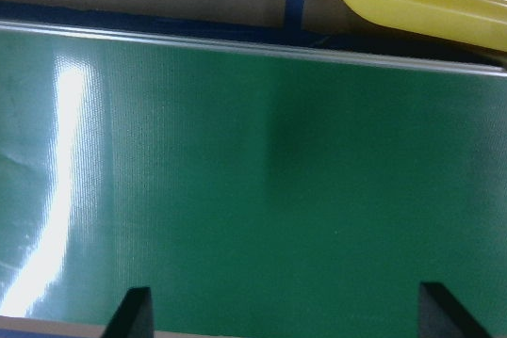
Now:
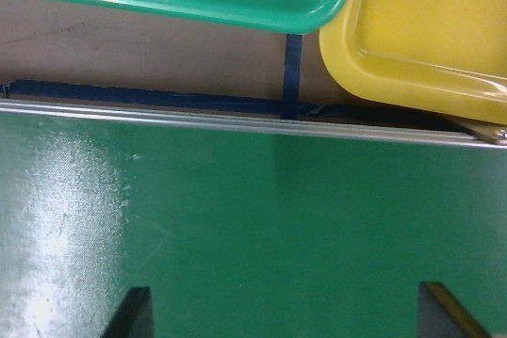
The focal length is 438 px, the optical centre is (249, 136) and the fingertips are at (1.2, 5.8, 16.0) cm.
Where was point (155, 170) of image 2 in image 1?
[142, 102]
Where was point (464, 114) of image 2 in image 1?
[491, 45]
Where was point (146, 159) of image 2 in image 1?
[131, 88]
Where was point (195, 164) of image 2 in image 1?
[186, 94]
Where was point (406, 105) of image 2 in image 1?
[424, 33]
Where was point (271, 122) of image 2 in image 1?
[273, 47]
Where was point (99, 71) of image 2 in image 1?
out of view
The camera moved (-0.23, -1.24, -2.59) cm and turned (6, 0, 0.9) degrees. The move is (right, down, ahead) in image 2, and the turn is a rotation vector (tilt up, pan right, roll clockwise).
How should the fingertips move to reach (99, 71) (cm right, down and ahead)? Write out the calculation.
Same point in image 1: out of view, so can't triangulate
Estimated depth ≈ 27.3 cm
Right of the camera = (x - centre x) * depth / focal length = (99 - 249) * 27.3 / 438 = -9.3 cm
Down from the camera = (y - centre y) * depth / focal length = (71 - 136) * 27.3 / 438 = -4.1 cm
From the fingertips = (right, down, depth) - fingertips = (-9.3, -4.1, 27.3) - (1.2, 5.8, 16.0) = (-10.5, -9.9, 11.3) cm
Is that point where the fingertips would close? no
